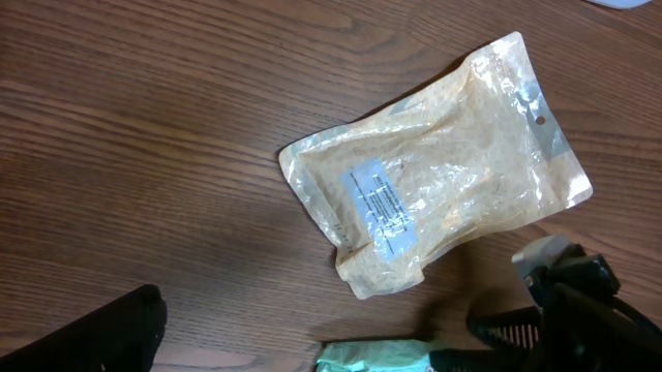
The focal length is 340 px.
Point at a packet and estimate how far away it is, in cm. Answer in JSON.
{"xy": [428, 176], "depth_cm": 26.2}
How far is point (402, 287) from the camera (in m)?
0.28
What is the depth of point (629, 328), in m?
0.07
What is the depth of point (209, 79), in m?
0.25
